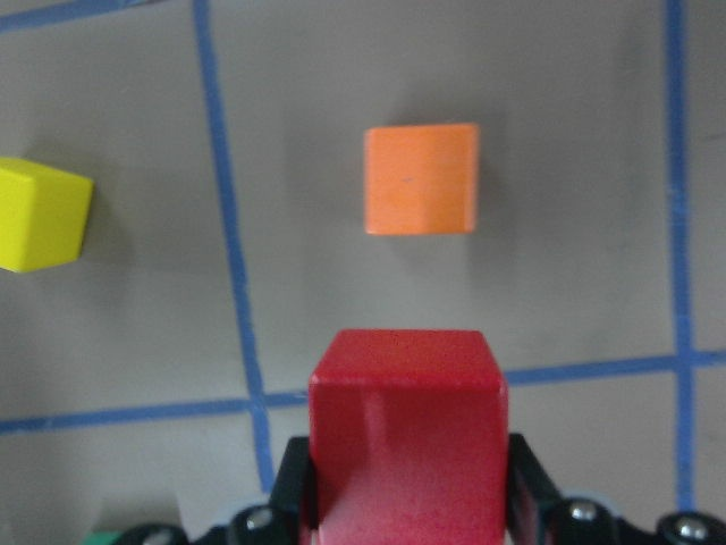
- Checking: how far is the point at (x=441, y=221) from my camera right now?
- 9.6 in
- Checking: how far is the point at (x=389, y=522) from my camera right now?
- 5.4 in
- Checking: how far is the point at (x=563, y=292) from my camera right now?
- 11.5 in
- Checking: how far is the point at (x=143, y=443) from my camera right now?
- 13.1 in
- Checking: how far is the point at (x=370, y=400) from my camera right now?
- 5.2 in
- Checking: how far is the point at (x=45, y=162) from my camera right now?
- 12.0 in
